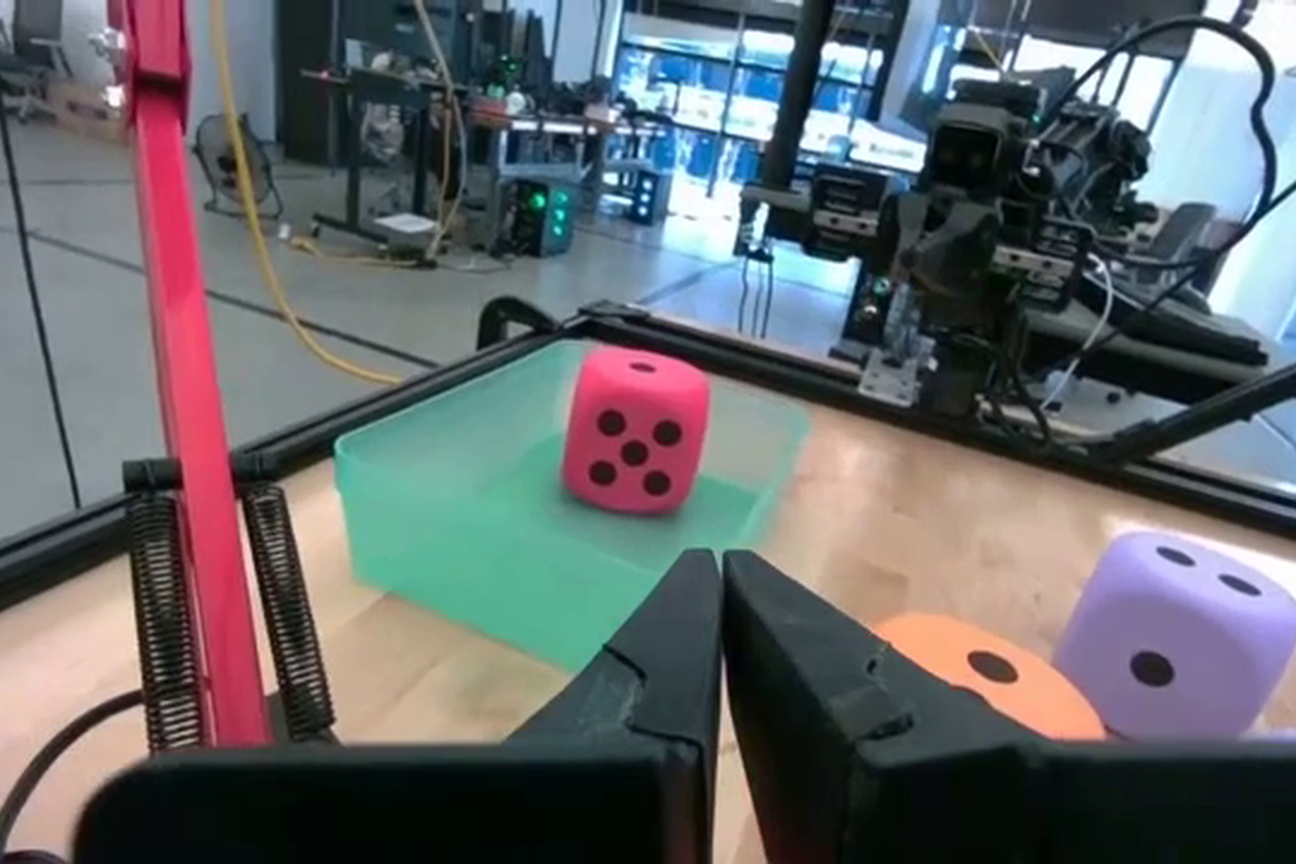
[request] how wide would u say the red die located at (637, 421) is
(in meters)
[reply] 0.078 meters
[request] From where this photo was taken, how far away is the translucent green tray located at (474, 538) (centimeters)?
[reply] 33.3 centimeters
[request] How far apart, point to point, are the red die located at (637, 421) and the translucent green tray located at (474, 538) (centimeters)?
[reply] 14.6 centimeters
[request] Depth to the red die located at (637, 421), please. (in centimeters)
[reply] 45.1 centimeters
